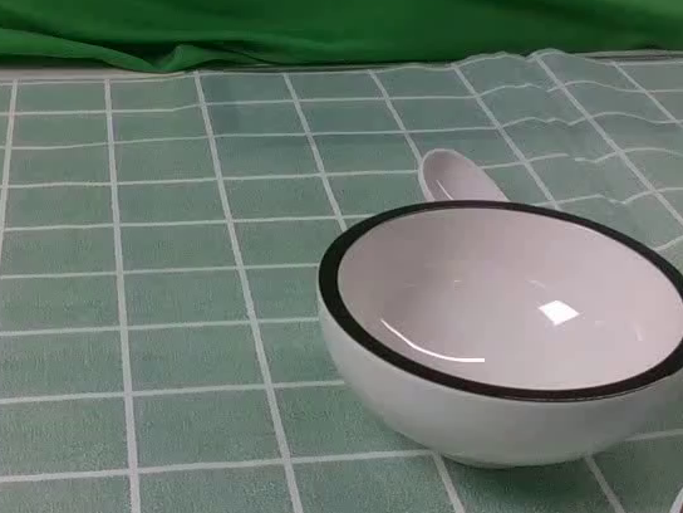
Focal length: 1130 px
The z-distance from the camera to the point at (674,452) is 36 cm.
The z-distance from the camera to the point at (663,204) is 51 cm.
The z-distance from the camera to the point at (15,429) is 35 cm.
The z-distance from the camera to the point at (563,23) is 67 cm.
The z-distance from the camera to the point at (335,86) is 61 cm.
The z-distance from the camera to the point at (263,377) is 38 cm.
